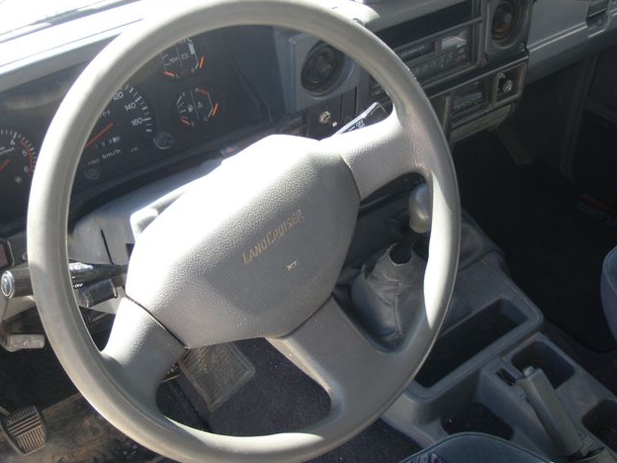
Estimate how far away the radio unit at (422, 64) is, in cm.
111.7
